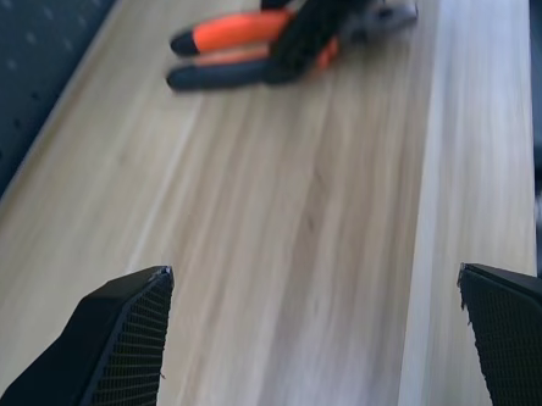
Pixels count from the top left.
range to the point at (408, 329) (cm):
20.3
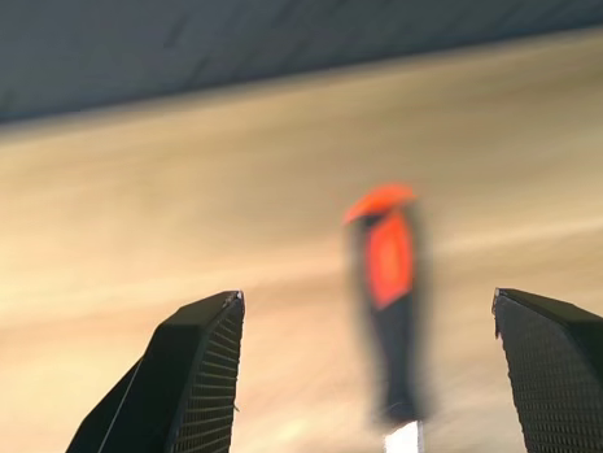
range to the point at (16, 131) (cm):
28.9
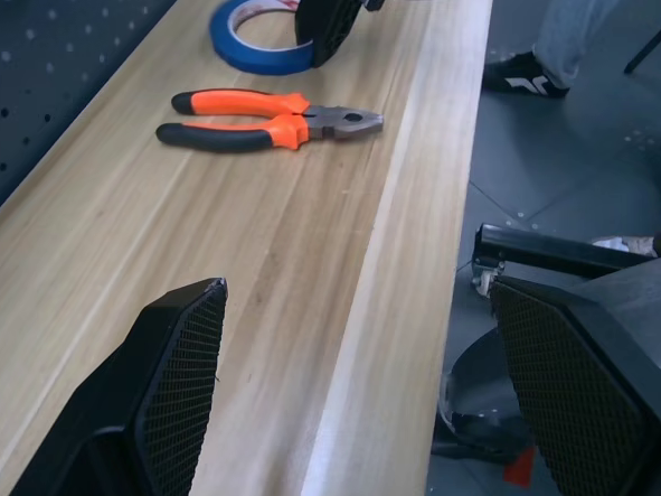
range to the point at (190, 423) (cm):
7.7
